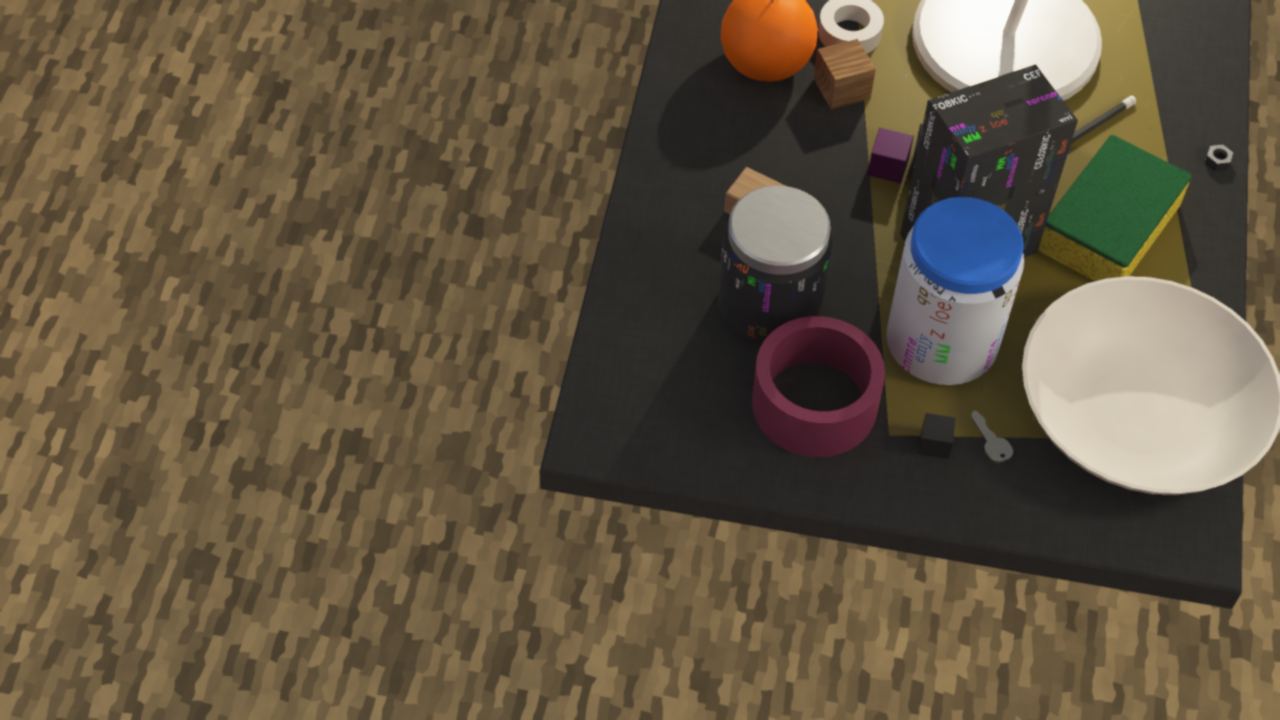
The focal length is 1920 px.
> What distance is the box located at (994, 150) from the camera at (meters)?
That's 1.41 meters.
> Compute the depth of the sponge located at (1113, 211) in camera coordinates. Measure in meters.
I'd say 1.53 meters.
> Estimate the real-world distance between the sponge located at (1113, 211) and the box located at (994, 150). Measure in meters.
That's roughly 0.18 meters.
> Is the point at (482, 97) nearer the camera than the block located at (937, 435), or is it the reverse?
The closer one is the block located at (937, 435).
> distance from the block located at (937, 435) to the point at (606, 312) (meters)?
It's about 0.28 meters.
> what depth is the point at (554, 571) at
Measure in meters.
I'd say 2.28 meters.
